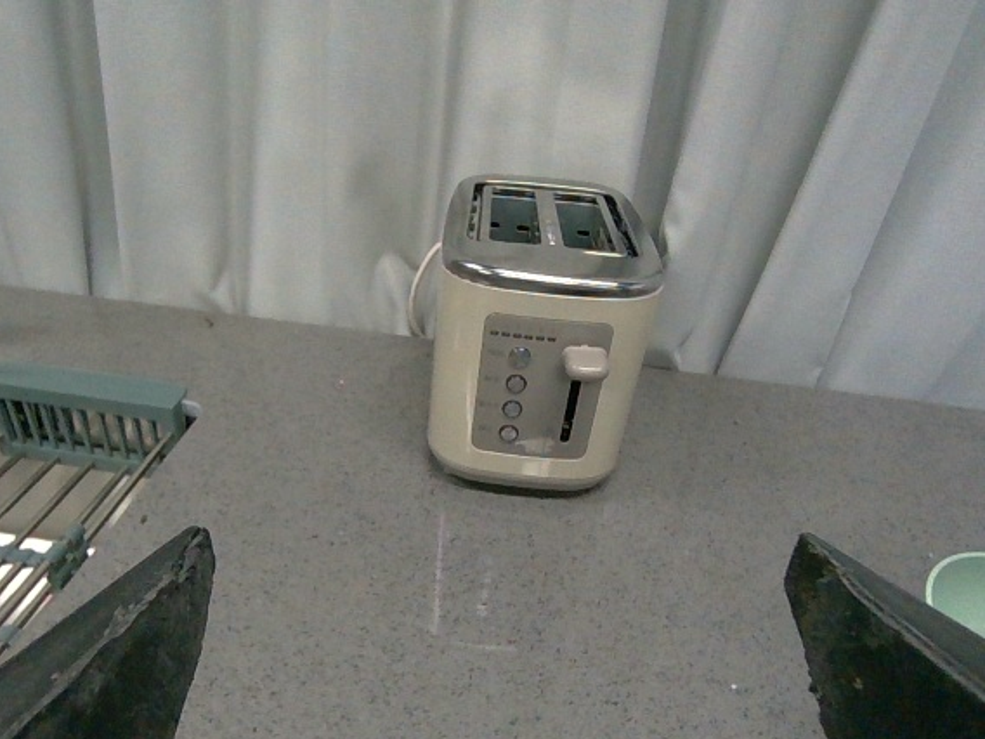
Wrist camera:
Side to side, the width of the toaster is about 14 cm.
The scene depth at the toaster is 44 cm.
